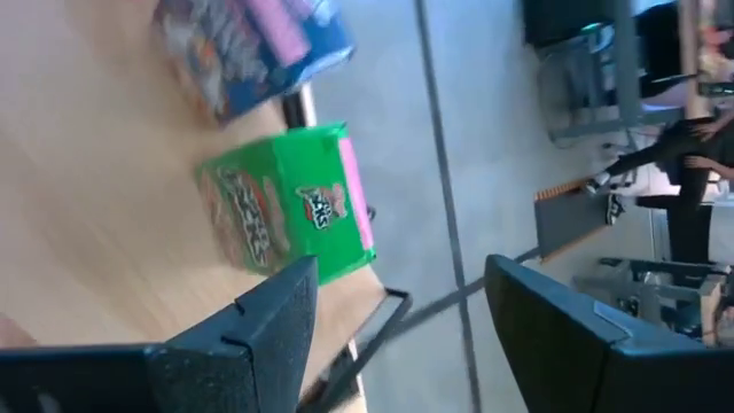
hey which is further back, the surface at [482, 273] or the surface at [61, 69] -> the surface at [482, 273]
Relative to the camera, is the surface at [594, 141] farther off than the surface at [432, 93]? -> yes
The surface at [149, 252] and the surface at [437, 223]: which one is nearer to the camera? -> the surface at [149, 252]
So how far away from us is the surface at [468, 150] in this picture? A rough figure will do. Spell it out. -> seven feet
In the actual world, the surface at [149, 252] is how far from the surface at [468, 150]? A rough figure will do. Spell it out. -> seven feet
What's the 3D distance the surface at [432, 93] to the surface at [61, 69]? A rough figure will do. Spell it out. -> six feet
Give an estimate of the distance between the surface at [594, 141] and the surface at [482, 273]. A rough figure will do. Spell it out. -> seven feet
